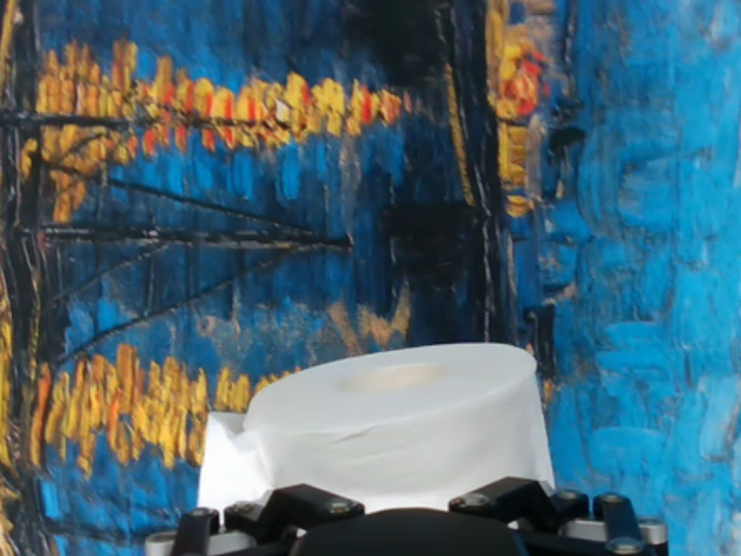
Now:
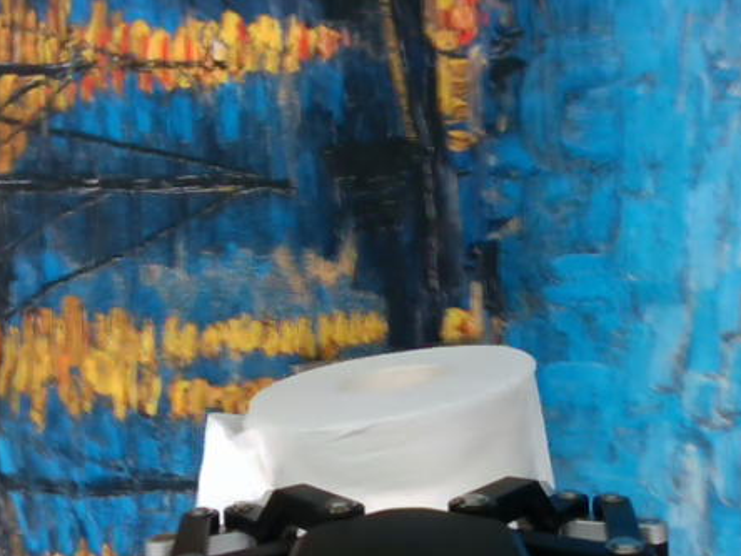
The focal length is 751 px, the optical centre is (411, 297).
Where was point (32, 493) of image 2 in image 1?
[77, 538]
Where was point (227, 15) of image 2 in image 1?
[292, 78]
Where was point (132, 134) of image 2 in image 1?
[193, 189]
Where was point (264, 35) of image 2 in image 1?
[327, 98]
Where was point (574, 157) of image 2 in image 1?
[630, 226]
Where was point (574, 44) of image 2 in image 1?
[634, 116]
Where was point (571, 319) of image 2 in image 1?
[623, 385]
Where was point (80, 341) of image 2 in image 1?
[132, 389]
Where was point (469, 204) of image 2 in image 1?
[525, 268]
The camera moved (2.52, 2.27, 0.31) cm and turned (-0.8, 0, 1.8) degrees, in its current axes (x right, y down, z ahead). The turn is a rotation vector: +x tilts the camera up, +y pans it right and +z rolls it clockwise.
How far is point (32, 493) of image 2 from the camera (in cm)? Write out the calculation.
Same point in image 1: (77, 538)
Lens distortion: small
With the camera's turn undone = (77, 538) rotated by (0.8, 0, -1.8) degrees = (86, 537)
Shift in x = 86 − 32 = 54 px
Pixels from centre = 86 − 411 = -325 px
Depth = (focal length × move right − pixels from centre × move ahead) ÷ shift = (751 × 2.52 − (-325) × 0.31) ÷ 54 = (1892.52 − (-100.75)) ÷ 54 = 1993.27 ÷ 54 = 36.9 cm
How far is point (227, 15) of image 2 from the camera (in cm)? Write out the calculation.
Same point in image 1: (292, 78)
Lens distortion: small
With the camera's turn undone = (292, 78) rotated by (0.8, 0, -1.8) degrees = (284, 70)
Shift in x = 284 − 227 = 57 px
Pixels from centre = 284 − 411 = -127 px
Depth = (focal length × move right − pixels from centre × move ahead) ÷ shift = (751 × 2.52 − (-127) × 0.31) ÷ 57 = (1892.52 − (-39.37)) ÷ 57 = 1931.89 ÷ 57 = 33.9 cm
